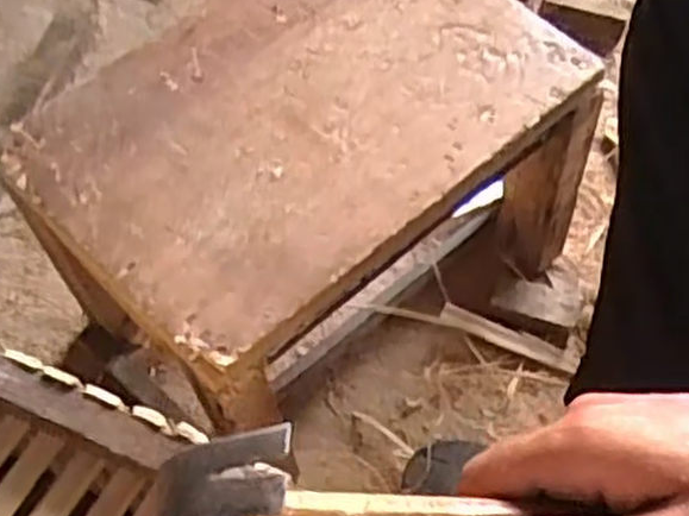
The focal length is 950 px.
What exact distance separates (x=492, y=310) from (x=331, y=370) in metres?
0.136

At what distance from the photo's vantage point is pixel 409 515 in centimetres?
29.4

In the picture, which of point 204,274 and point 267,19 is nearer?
point 204,274

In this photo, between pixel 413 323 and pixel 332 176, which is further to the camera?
pixel 413 323

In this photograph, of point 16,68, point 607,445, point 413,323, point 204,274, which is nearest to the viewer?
point 607,445

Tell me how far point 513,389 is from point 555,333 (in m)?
0.056

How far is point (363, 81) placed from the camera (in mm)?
613

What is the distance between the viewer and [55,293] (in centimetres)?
80.6

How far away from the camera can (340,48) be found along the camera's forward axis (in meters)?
0.634

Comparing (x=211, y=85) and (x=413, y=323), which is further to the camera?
(x=413, y=323)

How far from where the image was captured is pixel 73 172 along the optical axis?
1.940 feet

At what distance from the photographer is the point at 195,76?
626 millimetres

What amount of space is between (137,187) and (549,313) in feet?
1.106

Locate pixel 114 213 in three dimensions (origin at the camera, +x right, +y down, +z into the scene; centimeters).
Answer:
(-13.3, -2.4, 56.9)

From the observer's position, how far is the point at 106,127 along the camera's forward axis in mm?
612

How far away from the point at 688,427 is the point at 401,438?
43.6 centimetres

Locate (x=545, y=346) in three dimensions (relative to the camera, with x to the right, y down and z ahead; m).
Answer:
(0.158, 0.070, 0.735)

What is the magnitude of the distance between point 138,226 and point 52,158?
78mm

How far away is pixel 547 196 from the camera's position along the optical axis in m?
0.699

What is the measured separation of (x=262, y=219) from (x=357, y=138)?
8.0 centimetres

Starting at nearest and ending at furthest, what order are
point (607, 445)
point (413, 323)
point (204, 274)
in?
1. point (607, 445)
2. point (204, 274)
3. point (413, 323)

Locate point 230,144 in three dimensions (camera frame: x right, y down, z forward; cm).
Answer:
(-6.9, -6.8, 59.7)

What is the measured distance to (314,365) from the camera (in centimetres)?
75.3
